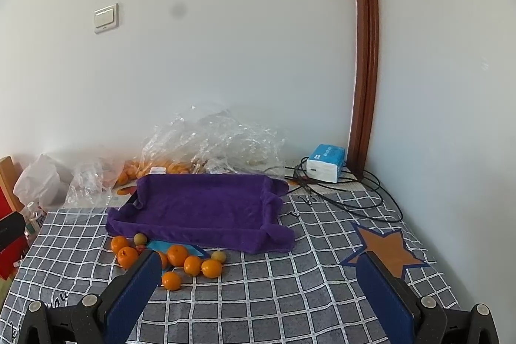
In a smallest-to-largest lineup, would putting the purple towel at <208, 211> before the blue-and-white box at <325, 162> be a mistake?

yes

If a report wrongly lists one of the purple towel at <208, 211> or the blue-and-white box at <325, 162> as the smaller, which one does it list?

the purple towel

